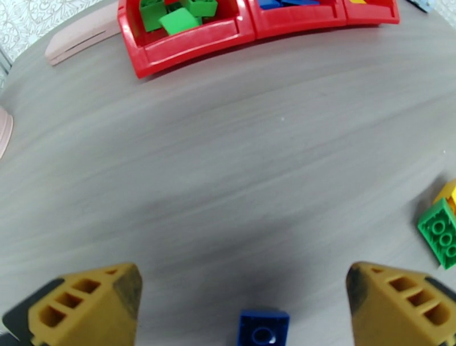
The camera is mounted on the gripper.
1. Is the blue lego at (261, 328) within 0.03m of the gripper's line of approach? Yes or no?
no
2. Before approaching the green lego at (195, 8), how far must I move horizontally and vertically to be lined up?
0.048m left, 0.139m up
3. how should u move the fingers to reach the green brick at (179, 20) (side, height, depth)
0.062m left, 0.123m up, 0.194m forward
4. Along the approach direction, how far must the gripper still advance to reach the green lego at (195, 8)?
0.211m
